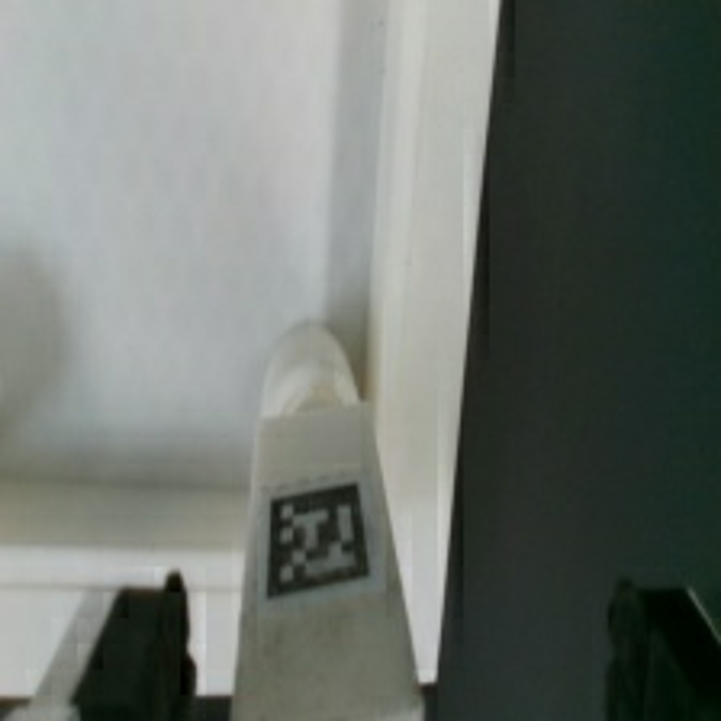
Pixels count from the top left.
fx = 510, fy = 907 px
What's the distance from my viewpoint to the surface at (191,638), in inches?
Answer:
6.2
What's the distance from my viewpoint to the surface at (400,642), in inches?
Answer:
3.5
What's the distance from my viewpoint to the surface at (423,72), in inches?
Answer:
5.6
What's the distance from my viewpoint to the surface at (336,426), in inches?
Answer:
5.2
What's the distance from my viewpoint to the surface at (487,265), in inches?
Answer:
7.2
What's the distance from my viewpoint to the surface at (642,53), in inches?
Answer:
7.1
